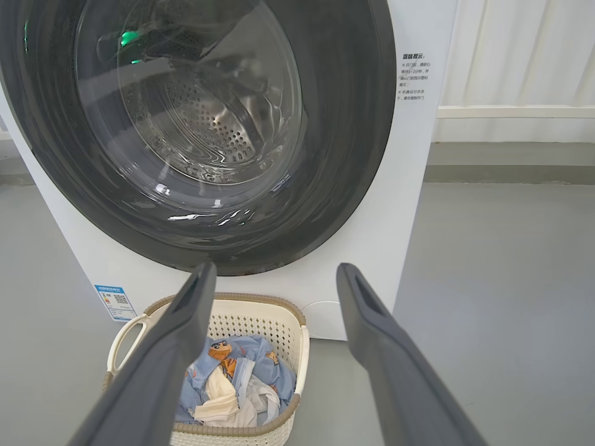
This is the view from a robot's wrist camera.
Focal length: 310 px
1. Distance of pixel (506, 207) from the lens?
a. 49.5 centimeters
b. 99.5 centimeters
b
2. quick check: the door at (352, 155) or pixel (430, 318) closer to cam?
a. pixel (430, 318)
b. the door at (352, 155)
b
3. Tell me the distance from the viewpoint to pixel (459, 367).
a. 54.8 centimeters
b. 182.0 centimeters
c. 122.0 centimeters
d. 81.8 centimeters
a
4. Pixel (212, 222) is less than 30 centimeters from camera, true?
a. No
b. Yes
a
5. What's the distance from my viewpoint to pixel (47, 226)?
a. 95.0 centimeters
b. 29.8 centimeters
c. 64.6 centimeters
d. 43.9 centimeters
a
6. I need the actual distance from the door at (352, 155) to pixel (15, 101), not the on-screen one.
a. 177.3 centimeters
b. 85.0 centimeters
c. 40.7 centimeters
d. 370.1 centimeters
c
7. What's the range from the camera to pixel (279, 127)?
a. 40.0 centimeters
b. 95.4 centimeters
c. 147.5 centimeters
d. 61.8 centimeters
a
8. What's the range from the camera to pixel (15, 101)?
a. 32.9 centimeters
b. 23.0 centimeters
a
